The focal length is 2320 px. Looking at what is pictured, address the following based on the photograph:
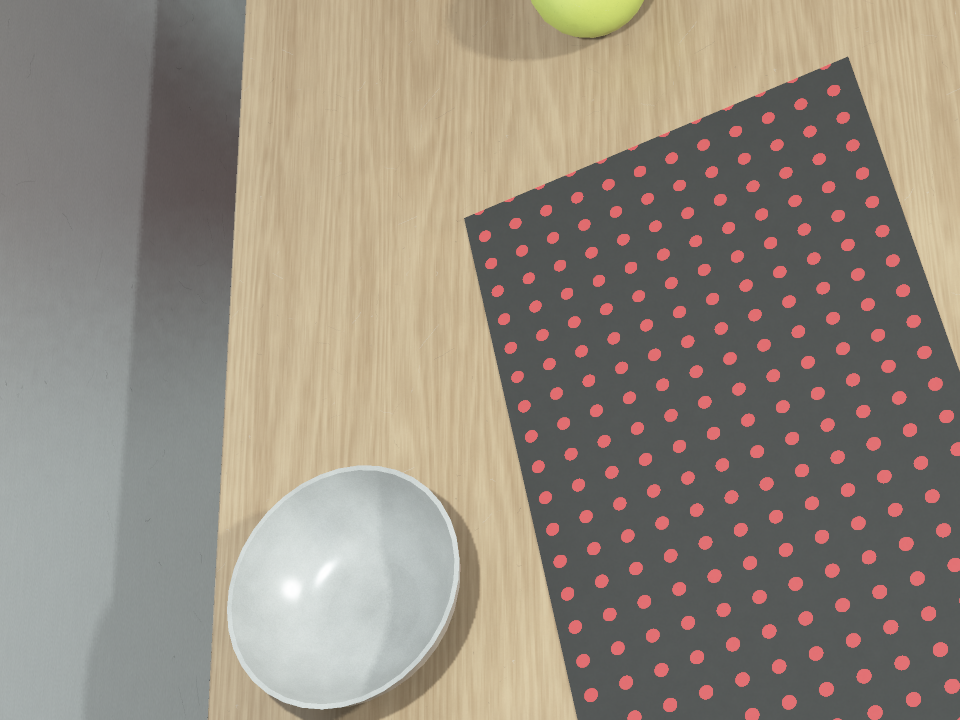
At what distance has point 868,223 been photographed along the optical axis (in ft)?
4.403

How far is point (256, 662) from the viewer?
1337 mm

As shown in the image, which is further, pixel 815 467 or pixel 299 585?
pixel 299 585

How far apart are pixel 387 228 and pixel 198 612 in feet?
1.149

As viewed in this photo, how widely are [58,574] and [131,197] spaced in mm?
321

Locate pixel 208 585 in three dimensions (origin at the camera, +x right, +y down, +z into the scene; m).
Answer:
(-0.198, 0.164, 1.687)

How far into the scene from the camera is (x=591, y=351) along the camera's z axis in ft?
4.532

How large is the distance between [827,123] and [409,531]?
1.141 feet

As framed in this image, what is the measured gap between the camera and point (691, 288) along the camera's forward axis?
1372 millimetres

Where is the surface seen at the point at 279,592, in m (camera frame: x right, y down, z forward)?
(-0.119, 0.138, 1.373)

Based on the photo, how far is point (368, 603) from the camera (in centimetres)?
136.3

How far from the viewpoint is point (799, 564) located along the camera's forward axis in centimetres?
126.5

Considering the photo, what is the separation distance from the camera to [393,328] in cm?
145.0

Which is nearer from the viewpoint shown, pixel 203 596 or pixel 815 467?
pixel 815 467

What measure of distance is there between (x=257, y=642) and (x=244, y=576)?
0.132 feet

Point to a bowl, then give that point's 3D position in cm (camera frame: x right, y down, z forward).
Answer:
[344,588], at (-8.0, 13.5, 137.5)

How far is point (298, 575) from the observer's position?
137.9 centimetres
